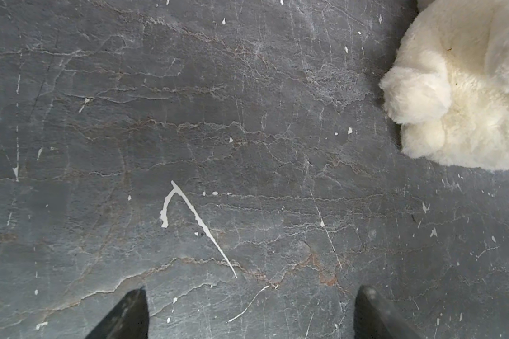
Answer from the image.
To crop this photo so the pale hooked scratch at x=175, y=190 is cut out but the plush toy at x=491, y=101 stays in, which side should be trimmed: left or right?
Answer: Left
To move the plush toy at x=491, y=101 away from the middle of the image, do I slide it left or right?
Answer: Right
